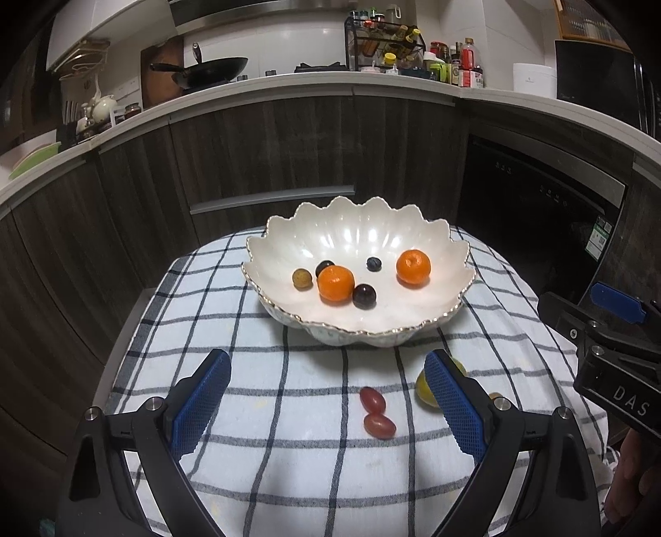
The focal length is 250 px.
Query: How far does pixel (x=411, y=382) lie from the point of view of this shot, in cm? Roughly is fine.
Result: Roughly 22 cm.
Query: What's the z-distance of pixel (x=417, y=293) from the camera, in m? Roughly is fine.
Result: Roughly 0.31 m.
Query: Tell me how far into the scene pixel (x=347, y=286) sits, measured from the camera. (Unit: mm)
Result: Roughly 293 mm.
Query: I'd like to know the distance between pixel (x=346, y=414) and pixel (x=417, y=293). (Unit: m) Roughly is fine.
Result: Roughly 0.18 m.
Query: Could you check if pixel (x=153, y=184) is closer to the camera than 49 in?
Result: Yes.
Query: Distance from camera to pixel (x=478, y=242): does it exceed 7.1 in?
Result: Yes.
